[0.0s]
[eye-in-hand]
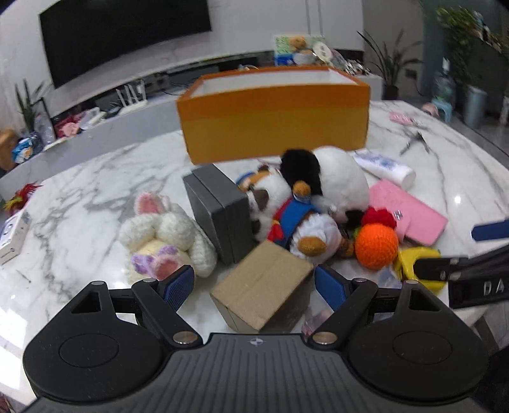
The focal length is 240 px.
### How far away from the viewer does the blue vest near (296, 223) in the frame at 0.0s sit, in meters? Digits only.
0.19

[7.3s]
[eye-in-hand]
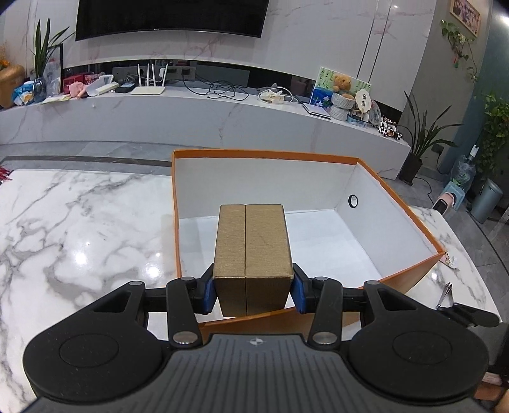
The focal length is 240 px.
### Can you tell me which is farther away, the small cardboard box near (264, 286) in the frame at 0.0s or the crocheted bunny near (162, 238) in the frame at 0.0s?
crocheted bunny

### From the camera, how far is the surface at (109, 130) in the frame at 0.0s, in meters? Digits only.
1.27

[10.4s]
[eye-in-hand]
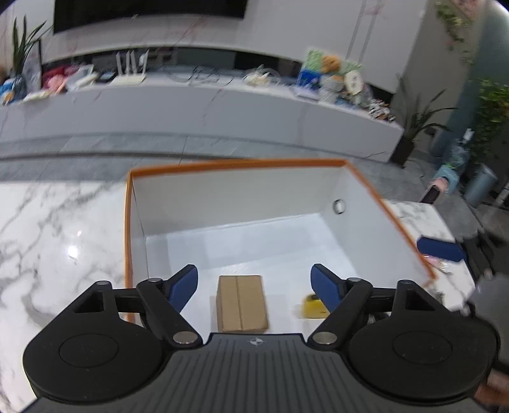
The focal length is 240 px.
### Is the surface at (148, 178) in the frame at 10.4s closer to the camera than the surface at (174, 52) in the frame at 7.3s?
Yep.

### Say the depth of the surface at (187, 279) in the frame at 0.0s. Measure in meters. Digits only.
0.12

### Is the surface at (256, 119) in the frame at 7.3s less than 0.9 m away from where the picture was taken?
Nope.

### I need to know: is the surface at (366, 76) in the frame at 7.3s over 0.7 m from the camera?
Yep.

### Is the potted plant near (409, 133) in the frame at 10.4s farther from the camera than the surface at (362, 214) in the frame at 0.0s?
Yep.

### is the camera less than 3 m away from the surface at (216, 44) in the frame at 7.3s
Yep.

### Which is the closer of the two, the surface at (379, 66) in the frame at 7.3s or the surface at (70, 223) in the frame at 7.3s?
surface at (70, 223) in the frame at 7.3s

